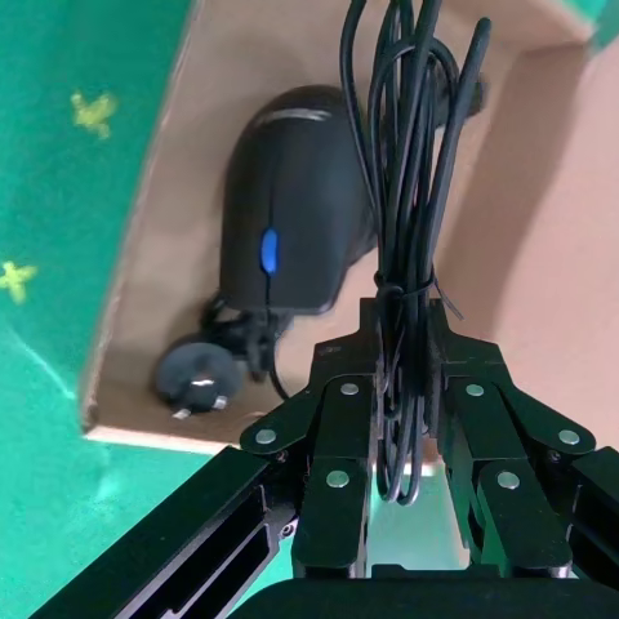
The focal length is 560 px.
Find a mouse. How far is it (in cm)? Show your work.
Location: (295, 199)
Edges: (294, 315), (304, 87)
Size in pixels = √((304 − 294)² + (315 − 87)²) = 228 px
Real size ≈ 10.9 cm
Depth = focal length × real size / size in pixels = 560 × 10.9 / 228 = 26.8 cm
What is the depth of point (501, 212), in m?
0.308
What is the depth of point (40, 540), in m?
0.269
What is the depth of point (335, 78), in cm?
27.9
